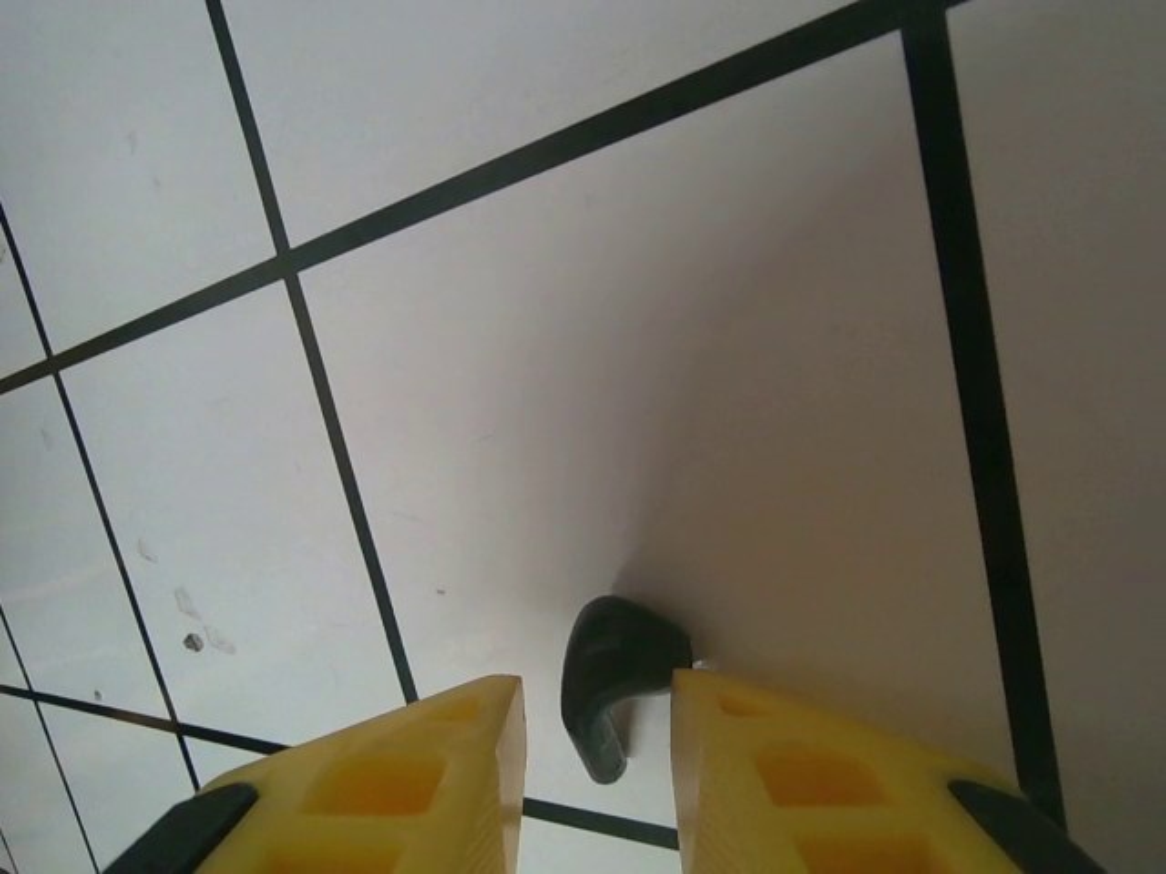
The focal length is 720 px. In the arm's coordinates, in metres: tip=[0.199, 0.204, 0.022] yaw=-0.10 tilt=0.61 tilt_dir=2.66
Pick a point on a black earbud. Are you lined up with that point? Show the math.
Black earbud: at (605, 665)
Where the gripper would land, going straight down: (600, 708)
Gap right in the image ~ 0.000 m
Gap up in the image ~ 0.005 m
Image right, in the arm's axes = (cos(yaw), sin(yaw)) = (cos(-0.10), sin(-0.10)) = (0.995, -0.100)
Image up, in the arm's axes = (-sin(yaw), cos(yaw)) = (0.100, 0.995)
Move = gap right * image right + gap up * image up = 0.000 * (0.995, -0.100) + 0.005 * (0.100, 0.995) = (0.001, 0.005) m
New position = tip + move = (0.199, 0.204) + (0.001, 0.005) = (0.200, 0.209) m
Distance to move = sqrt(0.001**2 + 0.005**2) = 0.005 m
Lined up (within 0.02 m)? 0.005 < 0.02, so yes
